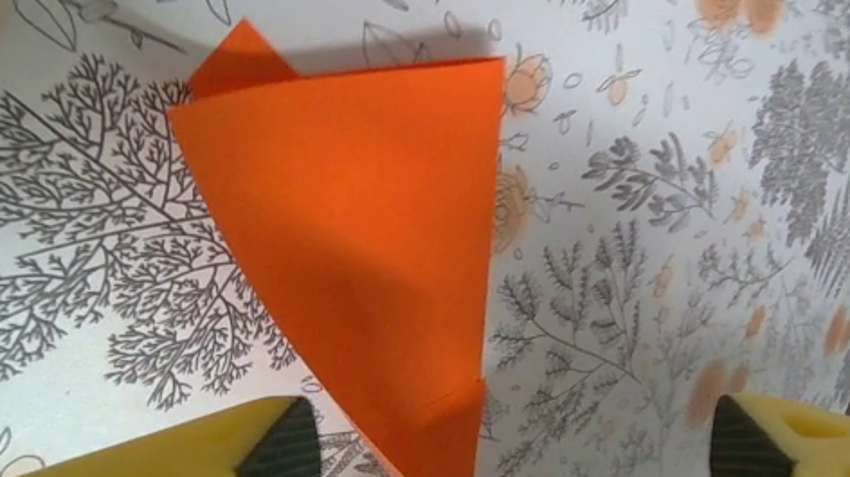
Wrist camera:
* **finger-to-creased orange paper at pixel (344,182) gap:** 82 mm
